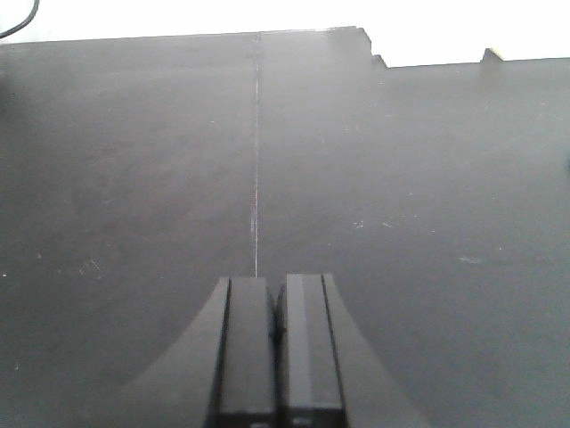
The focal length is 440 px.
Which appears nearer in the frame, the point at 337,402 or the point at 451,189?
the point at 337,402

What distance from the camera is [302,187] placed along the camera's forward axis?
389mm

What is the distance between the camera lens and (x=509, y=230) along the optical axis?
33.0cm

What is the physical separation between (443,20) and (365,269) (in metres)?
0.391

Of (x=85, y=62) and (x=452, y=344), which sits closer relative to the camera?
(x=452, y=344)

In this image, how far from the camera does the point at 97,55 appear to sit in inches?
27.66

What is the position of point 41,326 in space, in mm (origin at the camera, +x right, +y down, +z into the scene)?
(-150, 84, 282)

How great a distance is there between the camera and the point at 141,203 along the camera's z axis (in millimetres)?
383

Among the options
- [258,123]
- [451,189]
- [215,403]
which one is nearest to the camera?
[215,403]

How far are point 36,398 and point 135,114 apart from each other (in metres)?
0.354

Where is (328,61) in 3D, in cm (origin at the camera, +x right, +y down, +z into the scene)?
(7.5, -19.0, 63.2)

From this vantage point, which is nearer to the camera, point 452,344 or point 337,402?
point 337,402

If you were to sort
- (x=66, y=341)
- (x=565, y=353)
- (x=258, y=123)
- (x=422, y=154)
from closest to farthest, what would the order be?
1. (x=565, y=353)
2. (x=66, y=341)
3. (x=422, y=154)
4. (x=258, y=123)

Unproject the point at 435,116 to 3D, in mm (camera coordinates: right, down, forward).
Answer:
(173, -85, 481)

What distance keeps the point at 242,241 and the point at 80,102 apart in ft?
1.153

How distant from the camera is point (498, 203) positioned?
1.169ft

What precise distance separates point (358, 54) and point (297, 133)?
24.9 cm

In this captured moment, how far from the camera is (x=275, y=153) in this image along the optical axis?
43.8cm

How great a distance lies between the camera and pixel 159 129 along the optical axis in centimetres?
49.2

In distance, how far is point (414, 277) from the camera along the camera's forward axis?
29.9 cm

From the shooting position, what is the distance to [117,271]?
0.318m

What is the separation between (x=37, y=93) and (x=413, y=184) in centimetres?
50.5

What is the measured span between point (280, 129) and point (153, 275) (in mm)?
229
